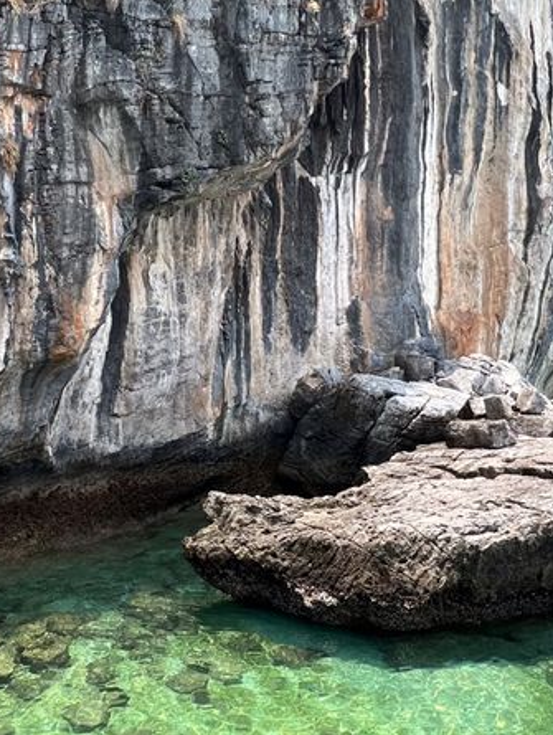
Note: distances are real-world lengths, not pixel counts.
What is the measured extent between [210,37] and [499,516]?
22.0 feet

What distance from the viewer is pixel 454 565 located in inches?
322

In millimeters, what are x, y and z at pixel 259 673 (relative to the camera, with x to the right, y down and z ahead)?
(-170, 2805, 7284)

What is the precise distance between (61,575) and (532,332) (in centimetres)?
1066

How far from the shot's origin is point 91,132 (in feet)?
30.2

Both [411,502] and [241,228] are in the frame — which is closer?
[411,502]

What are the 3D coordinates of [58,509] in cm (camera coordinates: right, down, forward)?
(-296, 192, 1040)

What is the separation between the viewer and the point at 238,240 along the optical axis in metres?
11.6

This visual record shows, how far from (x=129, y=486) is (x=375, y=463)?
363 cm

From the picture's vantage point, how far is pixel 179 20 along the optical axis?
9700 mm

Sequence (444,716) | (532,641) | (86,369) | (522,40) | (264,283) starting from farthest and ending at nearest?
(522,40) → (264,283) → (86,369) → (532,641) → (444,716)

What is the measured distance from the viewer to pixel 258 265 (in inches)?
468

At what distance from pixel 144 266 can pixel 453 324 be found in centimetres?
648

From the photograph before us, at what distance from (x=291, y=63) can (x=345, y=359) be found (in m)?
4.79

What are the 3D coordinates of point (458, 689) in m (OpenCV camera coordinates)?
(1.57, 2.83, 7.18)

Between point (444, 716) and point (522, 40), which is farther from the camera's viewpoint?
point (522, 40)

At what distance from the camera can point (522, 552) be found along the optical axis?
8.54 meters

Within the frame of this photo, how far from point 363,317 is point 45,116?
6.34 m

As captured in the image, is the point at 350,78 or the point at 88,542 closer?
the point at 88,542

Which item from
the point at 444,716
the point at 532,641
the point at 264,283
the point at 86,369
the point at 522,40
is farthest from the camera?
the point at 522,40

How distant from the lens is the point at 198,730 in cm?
632

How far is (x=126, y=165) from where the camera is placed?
9.48 m

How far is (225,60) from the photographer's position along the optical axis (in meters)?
10.0
